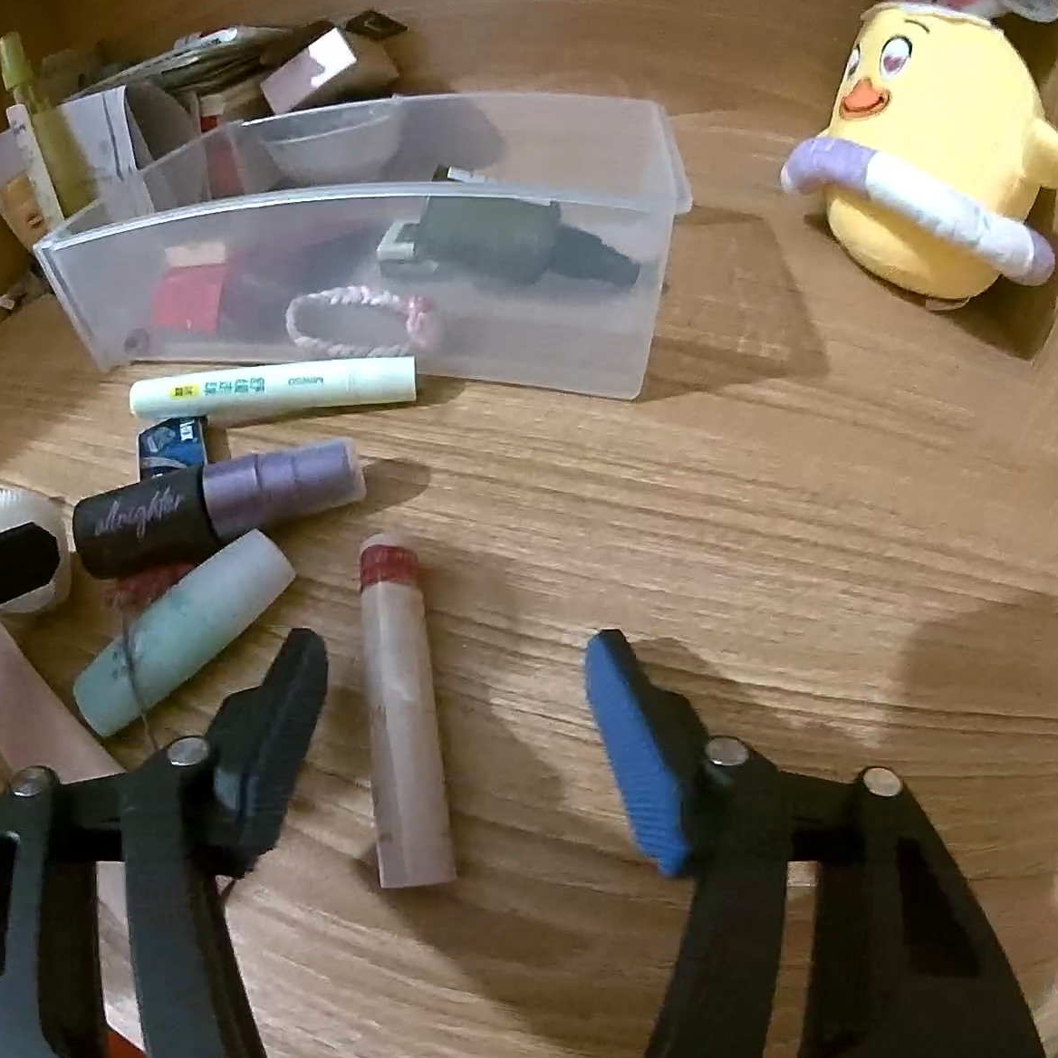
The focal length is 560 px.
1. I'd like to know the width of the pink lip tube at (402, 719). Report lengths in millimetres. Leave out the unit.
15
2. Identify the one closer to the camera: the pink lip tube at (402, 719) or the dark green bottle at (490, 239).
pink lip tube
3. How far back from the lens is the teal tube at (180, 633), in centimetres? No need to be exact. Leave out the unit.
13
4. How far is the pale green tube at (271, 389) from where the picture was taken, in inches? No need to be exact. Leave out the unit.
7
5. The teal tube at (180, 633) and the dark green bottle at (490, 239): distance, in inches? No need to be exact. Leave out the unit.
5
